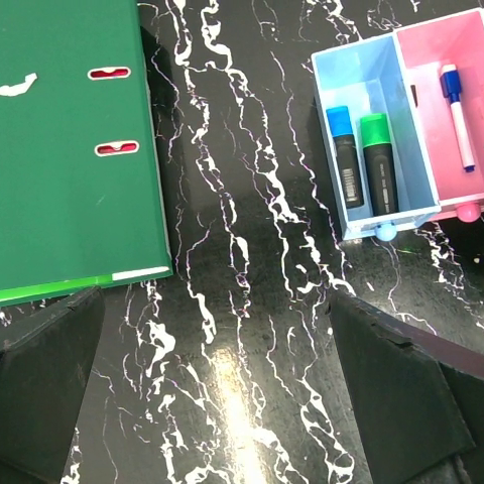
Along the gripper's pointing direction, would the green binder at column 13, row 201 lie beyond a 12 inches advance? (yes/no)
Answer:
No.
Which is closest to the gripper fingers — the blue cap at column 338, row 115 or the blue-capped marker at column 450, row 80?
Answer:
The blue cap.
so is the green binder at column 13, row 201 left of the tool tip or what
(yes/no)
Answer:
Yes.
teleop check: sideways distance from claw to the green-capped marker at column 374, row 125?
Answer:
5.9 inches to the right.
What advance is still needed to bring the fingertips level with the green-capped marker at column 374, row 125?
Answer:
10.3 inches.
